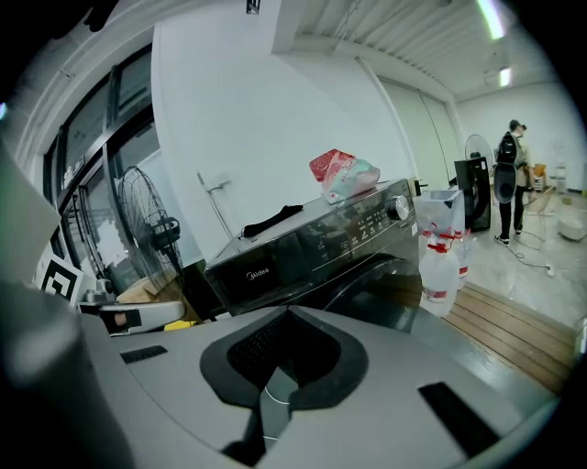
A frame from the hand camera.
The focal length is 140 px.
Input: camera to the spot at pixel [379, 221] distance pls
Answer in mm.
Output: The camera is separated from the spot at pixel [379, 221] by 296 mm.
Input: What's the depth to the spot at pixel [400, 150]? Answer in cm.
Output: The camera sees the spot at pixel [400, 150] at a depth of 113.2 cm.
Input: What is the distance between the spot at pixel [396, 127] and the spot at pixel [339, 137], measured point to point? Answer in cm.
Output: distance from the spot at pixel [396, 127] to the spot at pixel [339, 137] is roughly 88.5 cm
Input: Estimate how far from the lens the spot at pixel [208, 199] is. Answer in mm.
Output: Seen from the camera, the spot at pixel [208, 199] lies at a depth of 822 mm.
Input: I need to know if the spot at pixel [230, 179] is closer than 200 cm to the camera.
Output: yes
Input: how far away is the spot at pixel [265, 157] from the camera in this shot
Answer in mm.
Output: The spot at pixel [265, 157] sits 868 mm from the camera.
